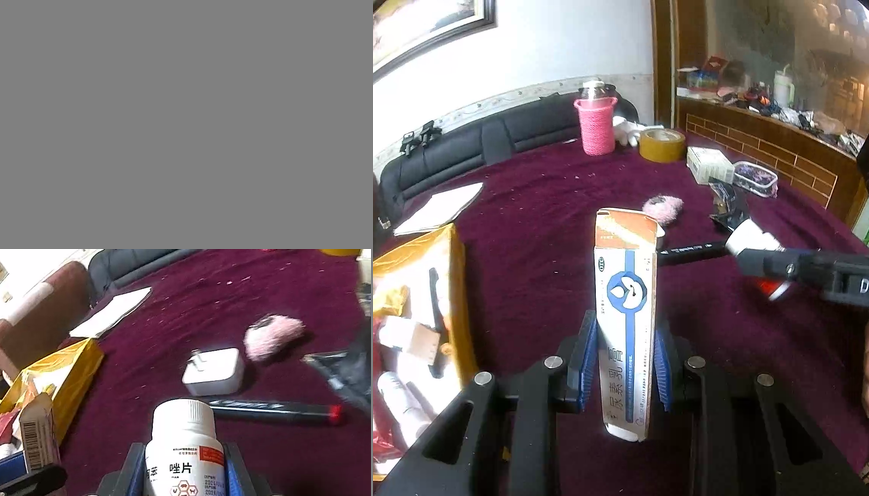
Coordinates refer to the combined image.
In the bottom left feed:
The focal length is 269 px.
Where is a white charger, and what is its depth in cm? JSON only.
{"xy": [216, 372], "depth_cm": 23.5}
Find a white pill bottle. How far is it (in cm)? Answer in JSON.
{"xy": [184, 472], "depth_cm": 9.5}
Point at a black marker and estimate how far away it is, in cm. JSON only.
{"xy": [274, 409], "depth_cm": 18.8}
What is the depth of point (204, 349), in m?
0.310
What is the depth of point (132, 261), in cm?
146.1
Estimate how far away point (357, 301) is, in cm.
23.6
